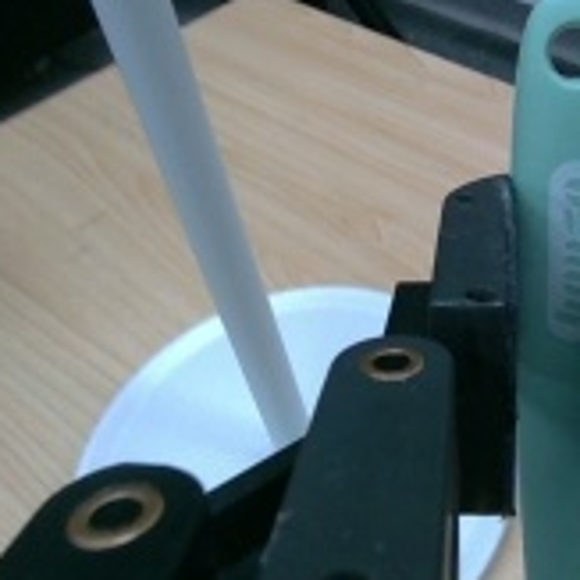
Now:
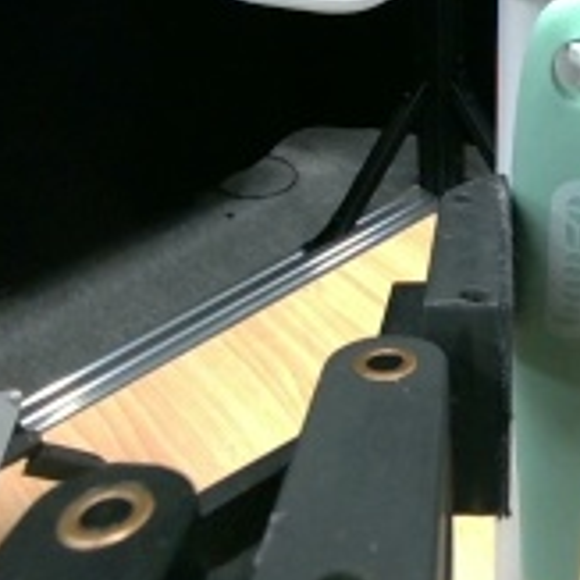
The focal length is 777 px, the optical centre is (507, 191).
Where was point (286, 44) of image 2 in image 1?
out of view
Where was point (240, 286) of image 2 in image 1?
hidden
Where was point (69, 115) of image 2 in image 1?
out of view
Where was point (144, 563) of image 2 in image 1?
on the gripper
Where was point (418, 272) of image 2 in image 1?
[223, 45]
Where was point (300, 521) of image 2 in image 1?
on the gripper
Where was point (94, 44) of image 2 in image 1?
out of view
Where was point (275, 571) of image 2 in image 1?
on the gripper
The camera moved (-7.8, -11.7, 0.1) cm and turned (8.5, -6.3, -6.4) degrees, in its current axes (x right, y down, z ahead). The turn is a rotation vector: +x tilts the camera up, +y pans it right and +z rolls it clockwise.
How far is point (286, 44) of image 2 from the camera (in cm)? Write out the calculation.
Same point in image 1: out of view, so can't triangulate
Depth ≈ 170.6 cm
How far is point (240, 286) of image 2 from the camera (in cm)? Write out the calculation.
Same point in image 1: hidden, so can't triangulate
Depth ≈ 162.6 cm
